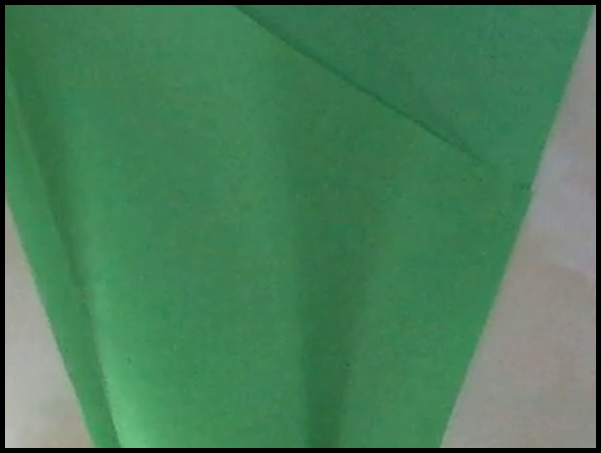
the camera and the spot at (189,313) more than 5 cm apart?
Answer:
yes
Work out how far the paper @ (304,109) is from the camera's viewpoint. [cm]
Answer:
approx. 11.2 cm
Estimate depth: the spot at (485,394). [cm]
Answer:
approx. 11.5 cm
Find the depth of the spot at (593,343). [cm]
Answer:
approx. 11.8 cm
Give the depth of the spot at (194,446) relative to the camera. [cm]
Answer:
approx. 10.5 cm
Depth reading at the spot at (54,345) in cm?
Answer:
approx. 10.7 cm
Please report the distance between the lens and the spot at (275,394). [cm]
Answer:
approx. 10.7 cm
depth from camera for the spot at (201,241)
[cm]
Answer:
approx. 10.7 cm
